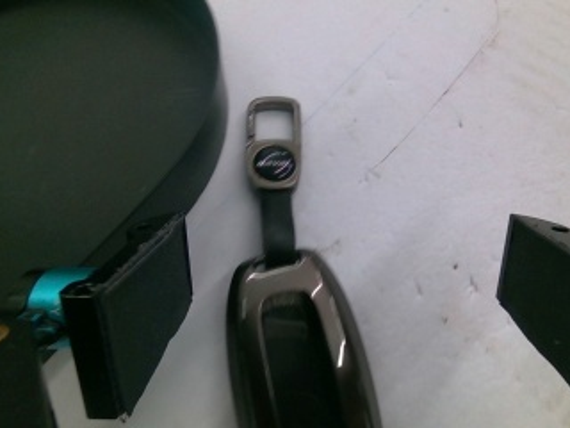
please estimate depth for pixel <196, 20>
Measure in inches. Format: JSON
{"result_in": 6.4}

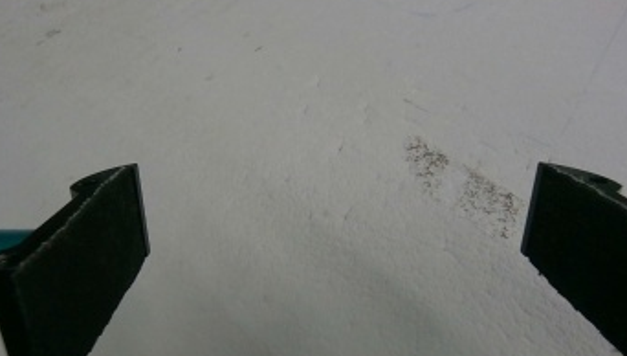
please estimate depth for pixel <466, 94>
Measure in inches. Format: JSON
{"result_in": 7.7}

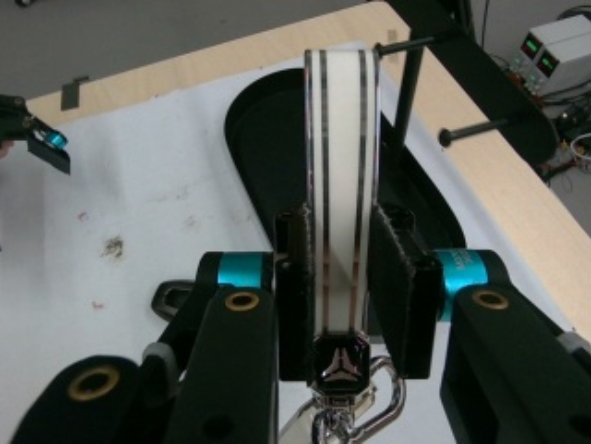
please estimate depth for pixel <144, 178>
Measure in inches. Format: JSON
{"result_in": 16.1}

